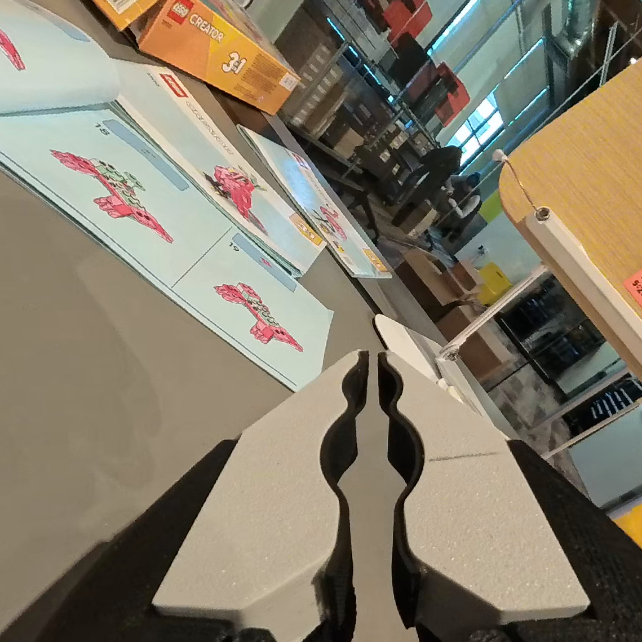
Q1. i need the depth for pixel (357, 389)
In inches, please. No need to be exact.
A1. 5 in

Q2. Pixel (357, 389) is how far from pixel (583, 116), in inches? No need to be exact.
A2. 16 in

Q3. What is the depth value of pixel (452, 401), in inches? No need to be exact.
A3. 4 in

Q4. What is the depth value of pixel (97, 345), in inches? No need to be exact.
A4. 7 in

Q5. Say the depth of pixel (354, 402). In inches, please. No need to be exact.
A5. 4 in

